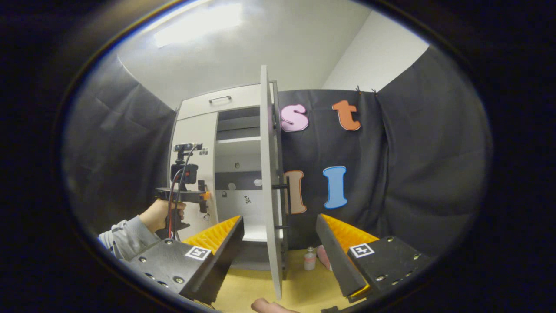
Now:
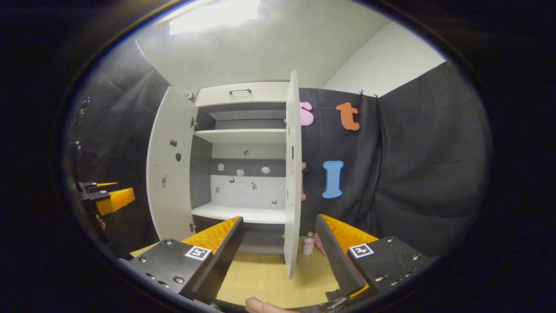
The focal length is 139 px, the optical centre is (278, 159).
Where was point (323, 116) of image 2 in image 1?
[318, 118]
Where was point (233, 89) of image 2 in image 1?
[213, 97]
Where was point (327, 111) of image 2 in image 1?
[323, 112]
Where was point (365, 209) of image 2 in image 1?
[375, 216]
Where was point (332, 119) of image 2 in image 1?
[329, 121]
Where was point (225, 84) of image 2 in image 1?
[206, 93]
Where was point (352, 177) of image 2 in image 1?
[357, 182]
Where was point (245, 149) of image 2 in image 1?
[235, 162]
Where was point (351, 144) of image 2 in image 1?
[352, 146]
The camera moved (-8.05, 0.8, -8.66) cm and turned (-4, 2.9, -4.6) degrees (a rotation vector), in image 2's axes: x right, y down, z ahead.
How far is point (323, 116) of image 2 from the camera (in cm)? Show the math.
Same point in image 1: (318, 118)
Lens distortion: too large to triangulate
Depth: about 95.5 cm
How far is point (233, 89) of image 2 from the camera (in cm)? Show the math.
Same point in image 1: (213, 97)
Lens distortion: too large to triangulate
Depth: about 60.3 cm
